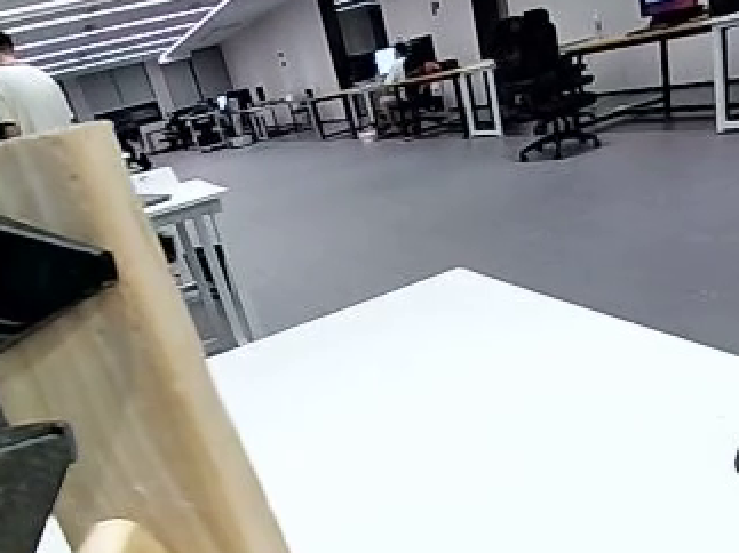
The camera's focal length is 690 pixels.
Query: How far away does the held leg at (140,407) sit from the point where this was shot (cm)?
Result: 12.8
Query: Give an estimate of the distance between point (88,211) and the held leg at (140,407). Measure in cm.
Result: 3.6
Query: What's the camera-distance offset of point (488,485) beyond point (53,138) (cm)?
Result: 25.8
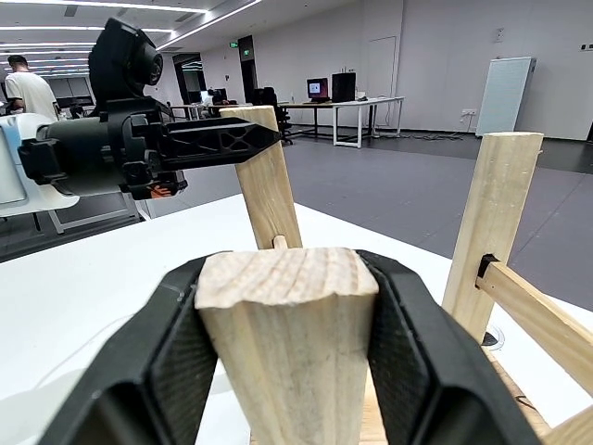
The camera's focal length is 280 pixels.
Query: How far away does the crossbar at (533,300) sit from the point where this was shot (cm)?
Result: 16.2
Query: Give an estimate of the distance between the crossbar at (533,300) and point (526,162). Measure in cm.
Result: 8.2
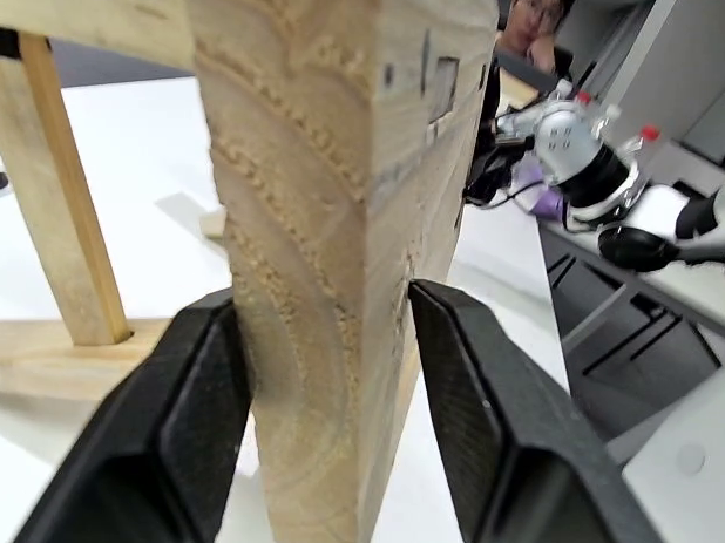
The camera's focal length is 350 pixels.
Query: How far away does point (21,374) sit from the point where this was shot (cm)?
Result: 19.7
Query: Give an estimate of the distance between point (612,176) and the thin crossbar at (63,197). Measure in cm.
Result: 48.4
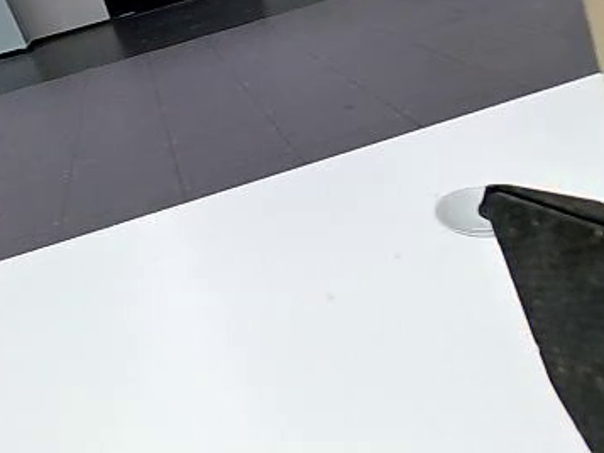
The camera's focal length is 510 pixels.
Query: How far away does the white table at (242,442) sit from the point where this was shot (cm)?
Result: 27.2
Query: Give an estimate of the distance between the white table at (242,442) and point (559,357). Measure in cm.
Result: 22.2
